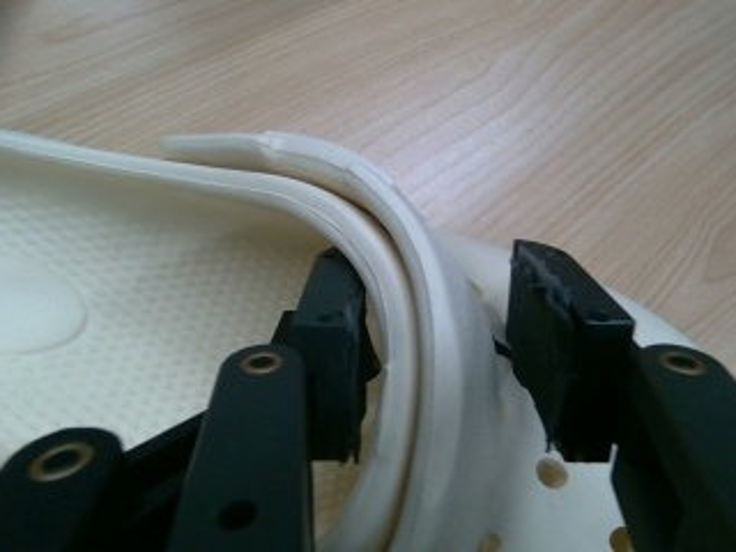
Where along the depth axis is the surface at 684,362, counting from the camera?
Approximately 6.9 centimetres
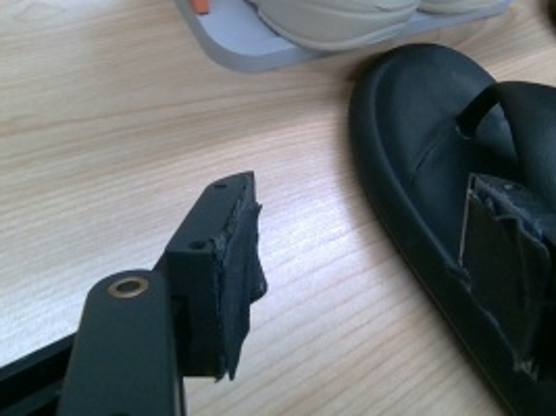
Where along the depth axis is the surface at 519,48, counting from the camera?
Approximately 29.7 centimetres
